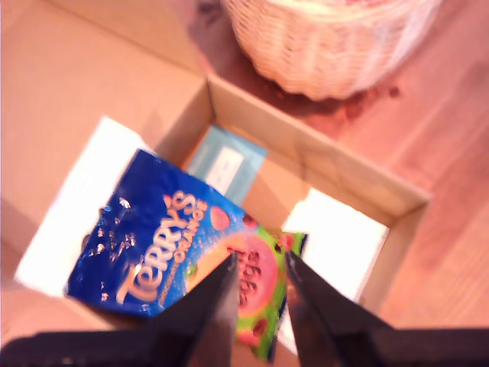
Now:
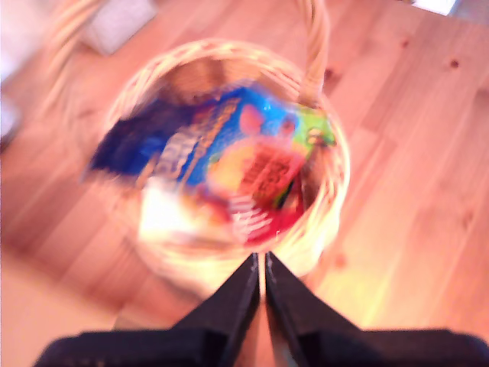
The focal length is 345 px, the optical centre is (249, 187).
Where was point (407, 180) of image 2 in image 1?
[466, 37]
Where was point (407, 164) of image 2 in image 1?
[469, 24]
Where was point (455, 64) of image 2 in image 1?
out of view
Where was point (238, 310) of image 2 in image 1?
on the gripper
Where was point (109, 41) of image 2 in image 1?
out of view
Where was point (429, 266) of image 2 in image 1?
[470, 111]
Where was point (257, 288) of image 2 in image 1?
on the gripper
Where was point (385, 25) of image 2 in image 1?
out of view
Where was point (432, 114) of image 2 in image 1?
out of view
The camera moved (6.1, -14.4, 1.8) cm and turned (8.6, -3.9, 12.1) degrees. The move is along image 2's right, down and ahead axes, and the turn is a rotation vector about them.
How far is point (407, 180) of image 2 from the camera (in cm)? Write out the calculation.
Same point in image 1: (466, 37)
Lens distortion: small
Corrected for the turn = (466, 37) rotated by (-8.6, 3.9, -12.1) degrees = (454, 47)
Shift in y = 47 - 180 = -133 px
Pixels from centre = 47 - 187 = -140 px
Depth = (focal length * move down - pixels from centre * move ahead) / shift = (345 * (-14.4) - (-140) * 1.8) / (-133) = (-4968 - (-252)) / (-133) = -4716 / (-133) = 35.5 cm
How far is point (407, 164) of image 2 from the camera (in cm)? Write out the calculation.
Same point in image 1: (469, 24)
Lens distortion: small
Corrected for the turn = (469, 24) rotated by (-8.6, 3.9, -12.1) degrees = (454, 35)
Shift in y = 35 - 164 = -129 px
Pixels from centre = 35 - 187 = -152 px
Depth = (focal length * move down - pixels from centre * move ahead) / shift = (345 * (-14.4) - (-152) * 1.8) / (-129) = (-4968 - (-273.6)) / (-129) = -4694.4 / (-129) = 36.4 cm
